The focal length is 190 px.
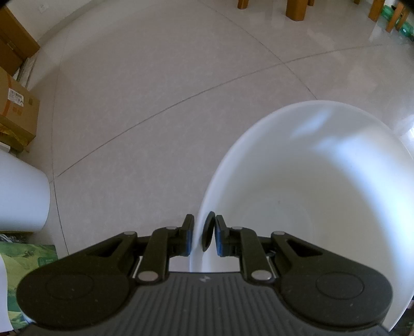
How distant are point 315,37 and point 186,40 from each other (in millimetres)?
457

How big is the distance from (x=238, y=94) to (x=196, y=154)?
182 mm

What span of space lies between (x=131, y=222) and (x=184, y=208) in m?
0.12

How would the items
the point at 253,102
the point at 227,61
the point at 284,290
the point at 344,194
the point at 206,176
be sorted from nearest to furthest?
the point at 284,290 < the point at 344,194 < the point at 206,176 < the point at 253,102 < the point at 227,61

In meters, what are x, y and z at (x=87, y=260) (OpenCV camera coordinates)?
(-0.048, 0.033, 0.063)

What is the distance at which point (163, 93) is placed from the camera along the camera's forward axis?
448mm

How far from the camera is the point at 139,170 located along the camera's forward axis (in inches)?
15.72

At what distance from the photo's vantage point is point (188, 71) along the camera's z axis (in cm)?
45.9

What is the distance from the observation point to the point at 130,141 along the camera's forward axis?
16.55 inches

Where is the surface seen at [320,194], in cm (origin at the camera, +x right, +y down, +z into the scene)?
(13.9, 1.9, 20.4)

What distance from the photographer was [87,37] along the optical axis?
631 millimetres

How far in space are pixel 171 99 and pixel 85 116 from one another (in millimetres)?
270

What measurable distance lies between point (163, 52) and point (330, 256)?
636 mm

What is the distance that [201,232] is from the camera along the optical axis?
123mm

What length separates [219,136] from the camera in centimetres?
39.9

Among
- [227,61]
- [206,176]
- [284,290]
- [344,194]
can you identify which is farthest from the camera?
[227,61]

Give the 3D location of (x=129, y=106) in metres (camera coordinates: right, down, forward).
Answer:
(-0.197, -0.188, 0.450)

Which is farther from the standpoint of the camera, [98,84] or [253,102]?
[98,84]

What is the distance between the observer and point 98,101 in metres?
0.47

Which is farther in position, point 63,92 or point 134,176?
point 63,92

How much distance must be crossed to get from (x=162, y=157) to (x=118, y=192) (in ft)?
0.41

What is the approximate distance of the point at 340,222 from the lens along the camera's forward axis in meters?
0.19
